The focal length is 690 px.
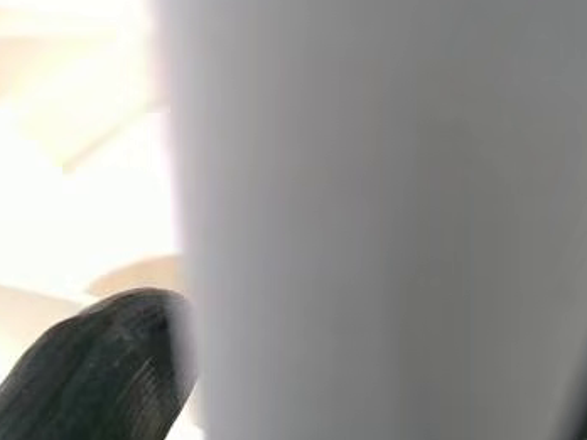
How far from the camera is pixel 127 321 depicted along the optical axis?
0.075 metres

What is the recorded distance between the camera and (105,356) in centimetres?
7.1

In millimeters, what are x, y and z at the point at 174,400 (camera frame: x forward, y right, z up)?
(75, -13, -20)

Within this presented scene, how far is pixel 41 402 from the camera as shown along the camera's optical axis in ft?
0.211

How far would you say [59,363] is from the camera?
69 millimetres

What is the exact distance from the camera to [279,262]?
6.3cm

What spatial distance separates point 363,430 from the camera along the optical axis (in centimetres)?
6.3

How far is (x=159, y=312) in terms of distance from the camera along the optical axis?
7.5cm

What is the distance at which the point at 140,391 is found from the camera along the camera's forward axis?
0.073 meters

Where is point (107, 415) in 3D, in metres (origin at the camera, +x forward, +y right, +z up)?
(0.069, -0.019, -0.020)

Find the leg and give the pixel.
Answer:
(417, 181)
